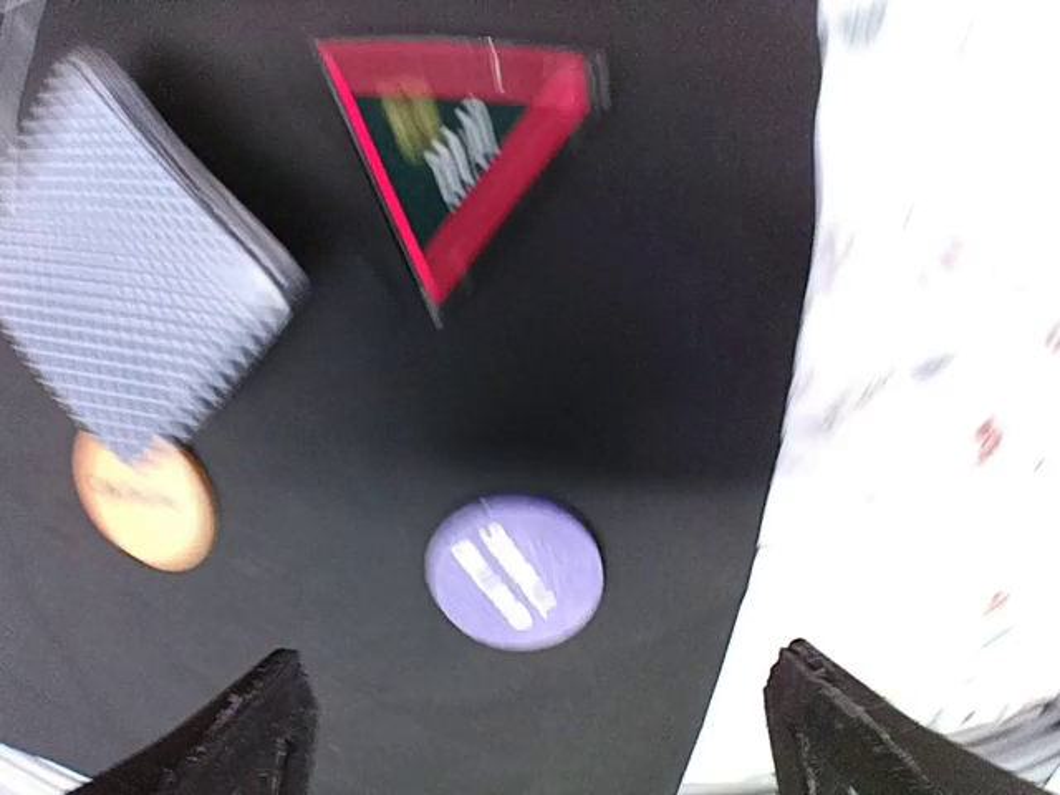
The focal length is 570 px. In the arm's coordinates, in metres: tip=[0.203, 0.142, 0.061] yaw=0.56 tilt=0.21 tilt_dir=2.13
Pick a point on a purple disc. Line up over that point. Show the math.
Purple disc: at (514, 563)
Spot straight below the gripper: (538, 546)
Error right in the picture ≈ -0.007 m
Error up in the picture ≈ -0.005 m
Picture right, in the arm's axes = (cos(yaw), sin(yaw)) = (cos(0.56), sin(0.56)) = (0.847, 0.531)
Picture up, in the arm's axes = (-sin(yaw), cos(yaw)) = (-0.531, 0.847)
Move = error right * picture right + error up * picture up = -0.007 * (0.847, 0.531) + (-0.005) * (-0.531, 0.847) = (-0.003, -0.008) m
New position = tip + move = (0.203, 0.142) + (-0.003, -0.008) = (0.200, 0.134) m
Length of the move = sqrt((-0.003)^2 + (-0.008)^2) = 0.009 m
Lined up before the move (within 0.02 m)? 0.009 < 0.02, so yes
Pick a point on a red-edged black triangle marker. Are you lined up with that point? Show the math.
Red-edged black triangle marker: at (457, 120)
Spot straight below the gripper: (538, 546)
Error right in the picture ≈ -0.017 m
Error up in the picture ≈ 0.107 m
Picture right, in the arm's axes = (cos(yaw), sin(yaw)) = (cos(0.56), sin(0.56)) = (0.847, 0.531)
Picture up, in the arm's axes = (-sin(yaw), cos(yaw)) = (-0.531, 0.847)
Move = error right * picture right + error up * picture up = -0.017 * (0.847, 0.531) + 0.107 * (-0.531, 0.847) = (-0.071, 0.082) m
New position = tip + move = (0.203, 0.142) + (-0.071, 0.082) = (0.132, 0.224) m
Length of the move = sqrt((-0.071)^2 + 0.082^2) = 0.108 m
Lined up (within 0.02 m)? 0.108 >= 0.02, so no
